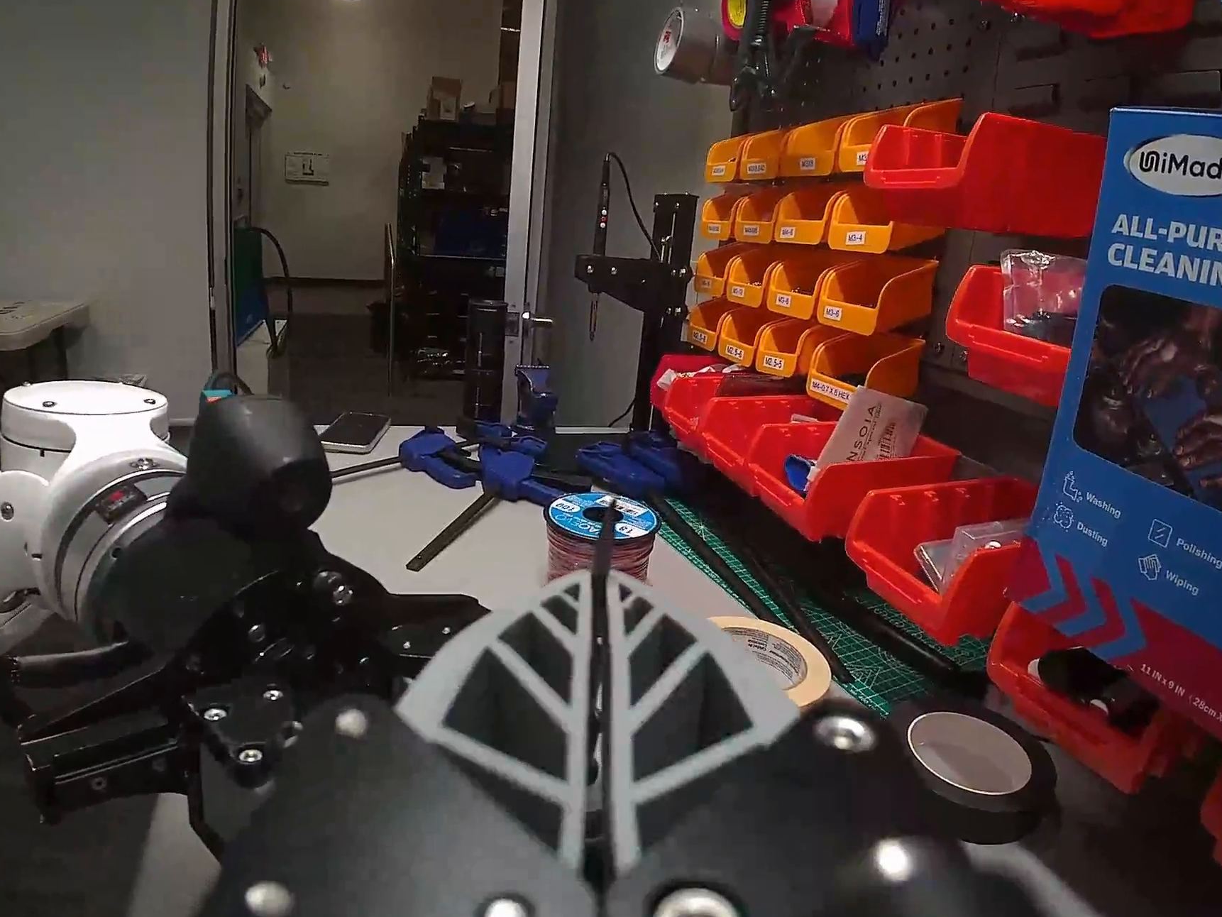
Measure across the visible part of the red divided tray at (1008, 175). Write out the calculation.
Real size ≈ 7.8 cm
Opposite edges: (977, 230), (990, 113)
Apparent size = √((990 - 977)² + (230 - 113)²) = 118 px
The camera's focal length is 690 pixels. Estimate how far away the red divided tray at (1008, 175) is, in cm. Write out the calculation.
Depth = focal length × real size / apparent size = 690 × 7.8 / 118 = 45.6 cm
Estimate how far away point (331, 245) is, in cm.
487.0
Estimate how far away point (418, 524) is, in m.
0.718
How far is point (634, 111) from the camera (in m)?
1.601
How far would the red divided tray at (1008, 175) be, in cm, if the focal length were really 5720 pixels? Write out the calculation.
Depth = focal length × real size / apparent size = 5720 × 7.8 / 118 = 378.1 cm
